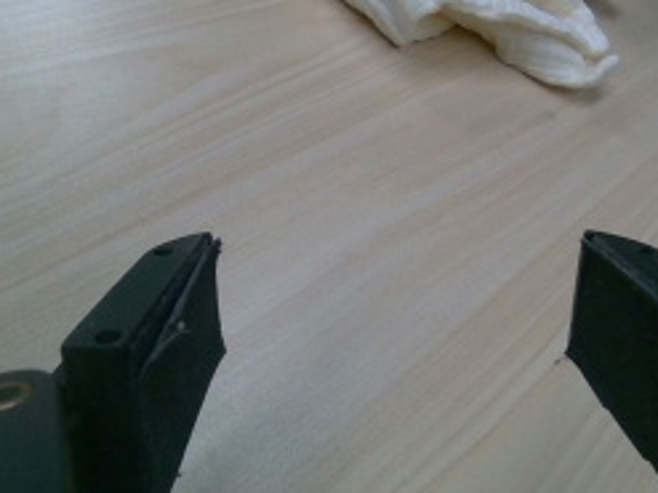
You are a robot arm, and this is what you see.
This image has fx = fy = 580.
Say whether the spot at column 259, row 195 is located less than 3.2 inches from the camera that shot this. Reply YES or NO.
NO
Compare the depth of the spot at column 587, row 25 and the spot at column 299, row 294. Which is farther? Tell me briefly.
The spot at column 587, row 25 is further.
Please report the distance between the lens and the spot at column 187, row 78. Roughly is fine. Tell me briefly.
Around 9 inches.
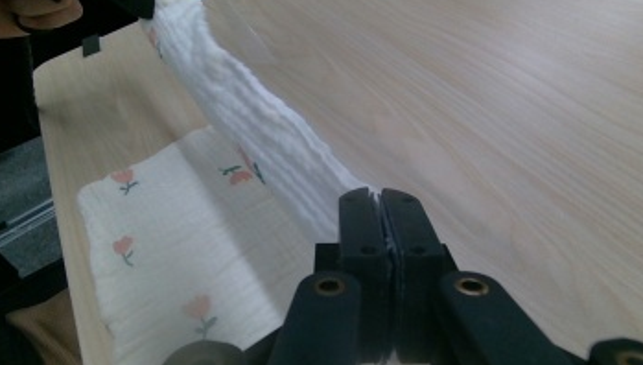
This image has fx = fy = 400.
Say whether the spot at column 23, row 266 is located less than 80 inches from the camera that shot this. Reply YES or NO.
YES
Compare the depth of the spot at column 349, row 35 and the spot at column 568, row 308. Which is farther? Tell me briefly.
The spot at column 349, row 35 is further.
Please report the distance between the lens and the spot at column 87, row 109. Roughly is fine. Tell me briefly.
Around 16 inches.
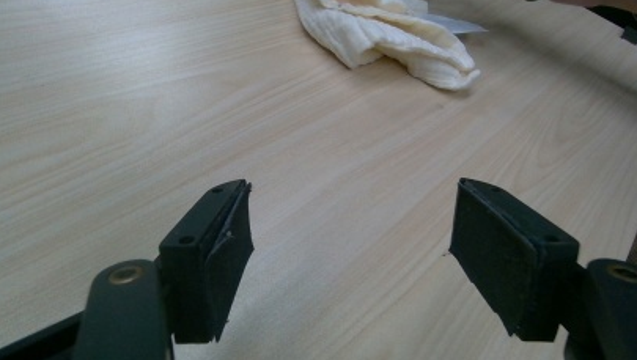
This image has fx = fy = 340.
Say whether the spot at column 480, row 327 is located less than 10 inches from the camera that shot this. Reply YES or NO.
YES
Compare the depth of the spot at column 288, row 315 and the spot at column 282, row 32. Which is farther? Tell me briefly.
The spot at column 282, row 32 is further.
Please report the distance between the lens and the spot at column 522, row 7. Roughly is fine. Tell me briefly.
Around 17 inches.
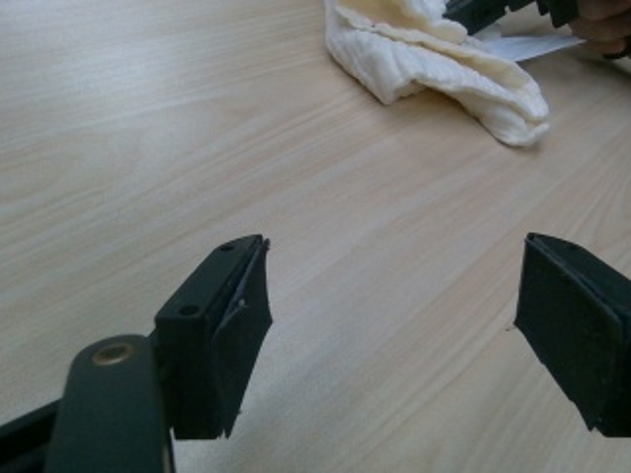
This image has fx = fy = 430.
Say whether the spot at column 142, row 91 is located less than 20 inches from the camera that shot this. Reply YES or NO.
YES
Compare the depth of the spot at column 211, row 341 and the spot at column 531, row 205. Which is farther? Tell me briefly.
The spot at column 531, row 205 is further.
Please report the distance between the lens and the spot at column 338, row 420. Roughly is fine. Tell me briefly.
Around 6 inches.
